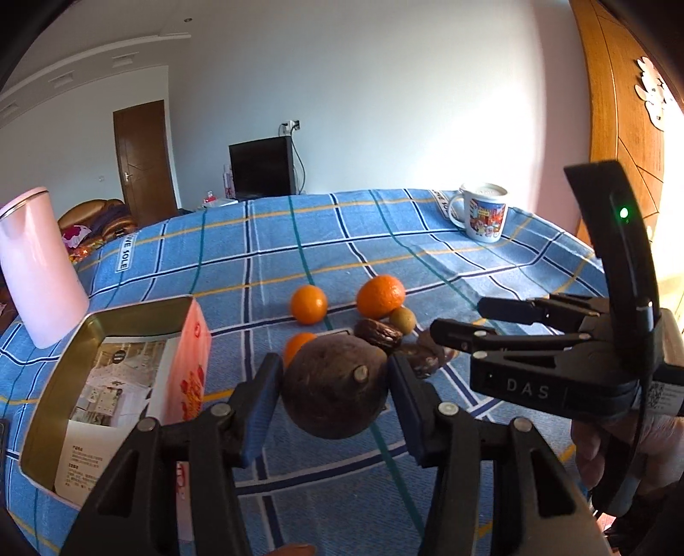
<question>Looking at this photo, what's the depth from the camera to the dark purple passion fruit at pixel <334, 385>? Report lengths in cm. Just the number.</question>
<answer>9.5</answer>
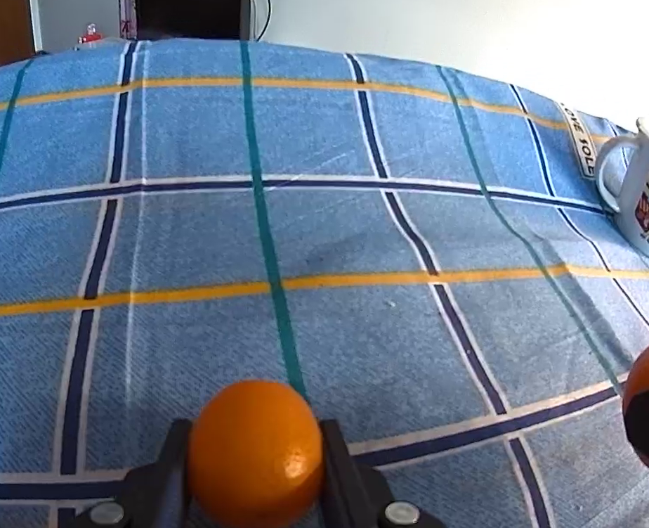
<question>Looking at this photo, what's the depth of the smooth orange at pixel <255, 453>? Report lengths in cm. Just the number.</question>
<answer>8.8</answer>
